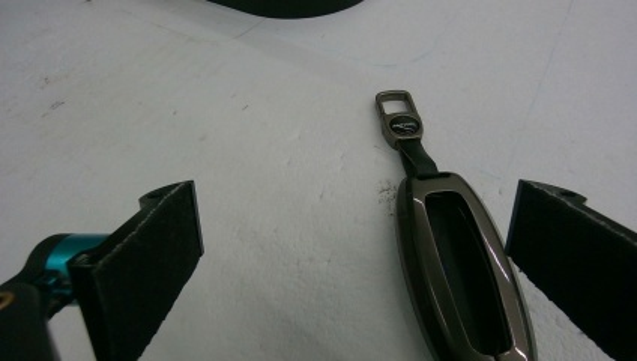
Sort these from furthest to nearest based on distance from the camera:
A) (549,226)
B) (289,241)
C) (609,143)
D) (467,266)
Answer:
(609,143), (289,241), (467,266), (549,226)

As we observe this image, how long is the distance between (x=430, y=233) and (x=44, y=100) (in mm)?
255

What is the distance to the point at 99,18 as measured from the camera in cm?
27.5

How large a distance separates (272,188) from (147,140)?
0.276 feet

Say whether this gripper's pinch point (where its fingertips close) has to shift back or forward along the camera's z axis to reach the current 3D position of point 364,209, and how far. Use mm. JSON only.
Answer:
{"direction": "forward", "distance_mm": 43}

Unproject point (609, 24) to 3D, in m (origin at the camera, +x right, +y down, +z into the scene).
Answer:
(0.207, -0.111, 0.231)

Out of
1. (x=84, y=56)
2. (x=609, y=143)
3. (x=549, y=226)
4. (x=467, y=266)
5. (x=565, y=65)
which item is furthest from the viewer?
(x=84, y=56)

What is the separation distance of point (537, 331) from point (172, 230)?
0.132 metres

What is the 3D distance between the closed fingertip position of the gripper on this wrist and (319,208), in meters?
0.046

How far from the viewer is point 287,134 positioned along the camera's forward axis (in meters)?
0.186

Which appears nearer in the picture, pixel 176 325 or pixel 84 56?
pixel 176 325

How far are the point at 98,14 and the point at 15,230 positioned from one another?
8.32 inches

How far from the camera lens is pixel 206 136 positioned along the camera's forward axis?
18.8cm

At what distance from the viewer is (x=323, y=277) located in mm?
138

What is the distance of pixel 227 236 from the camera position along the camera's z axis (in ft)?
0.495

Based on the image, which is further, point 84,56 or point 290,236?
point 84,56

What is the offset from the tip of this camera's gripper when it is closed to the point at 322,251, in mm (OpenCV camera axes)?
(-7, 23, 32)

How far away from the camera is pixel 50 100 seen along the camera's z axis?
0.216 meters

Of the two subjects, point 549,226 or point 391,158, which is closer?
point 549,226

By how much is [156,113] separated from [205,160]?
0.179 ft

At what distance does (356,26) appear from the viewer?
246 mm

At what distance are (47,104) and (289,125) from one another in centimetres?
16.4

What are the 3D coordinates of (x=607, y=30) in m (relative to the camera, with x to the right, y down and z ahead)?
(0.203, -0.105, 0.227)

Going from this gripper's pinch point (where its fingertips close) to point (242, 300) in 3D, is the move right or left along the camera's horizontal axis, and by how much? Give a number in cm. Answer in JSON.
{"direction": "left", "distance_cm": 4.0}

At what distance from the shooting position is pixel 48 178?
0.580 ft

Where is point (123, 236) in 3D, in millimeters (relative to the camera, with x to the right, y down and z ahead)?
(-39, 11, 66)

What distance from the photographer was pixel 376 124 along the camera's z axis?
187mm
